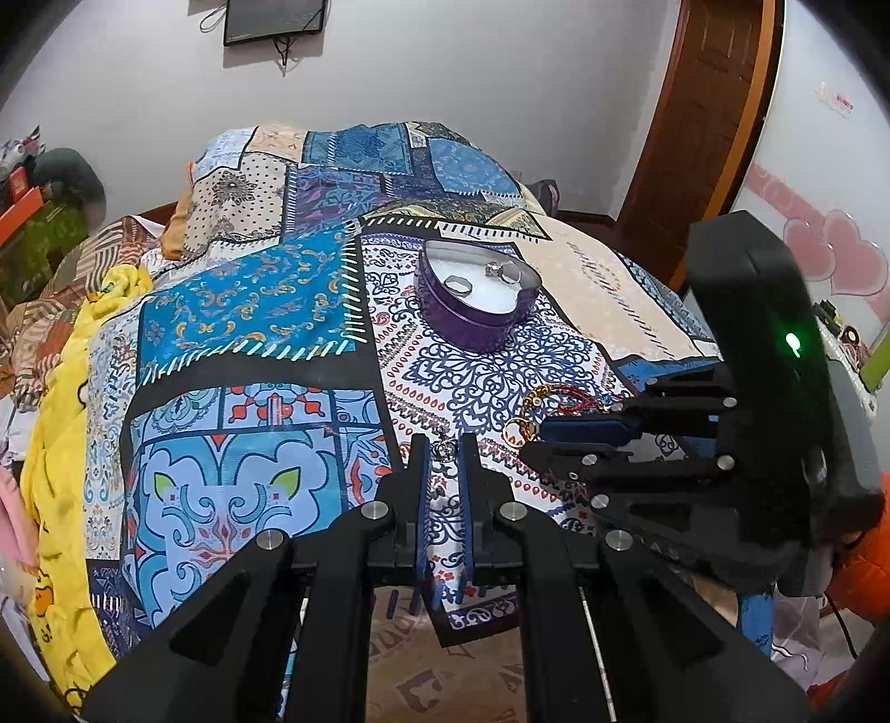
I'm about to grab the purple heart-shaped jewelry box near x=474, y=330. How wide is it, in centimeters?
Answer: roughly 9.4 cm
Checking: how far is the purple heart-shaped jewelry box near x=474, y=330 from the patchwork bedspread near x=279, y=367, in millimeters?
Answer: roughly 128 mm
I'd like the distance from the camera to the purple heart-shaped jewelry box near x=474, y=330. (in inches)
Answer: roughly 8.8 in
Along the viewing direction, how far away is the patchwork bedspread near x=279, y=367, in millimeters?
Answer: roughly 195 mm
